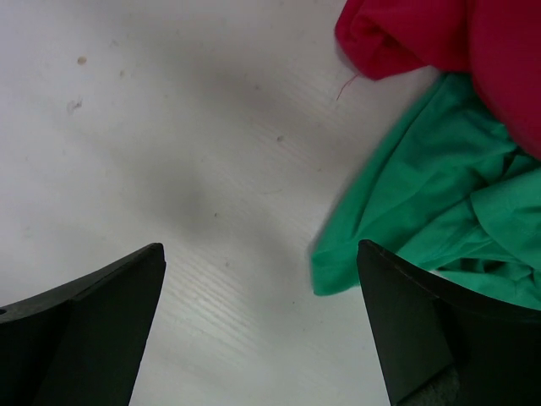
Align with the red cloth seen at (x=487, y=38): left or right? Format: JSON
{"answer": "right"}

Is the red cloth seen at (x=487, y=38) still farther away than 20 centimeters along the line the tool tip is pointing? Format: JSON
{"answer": false}

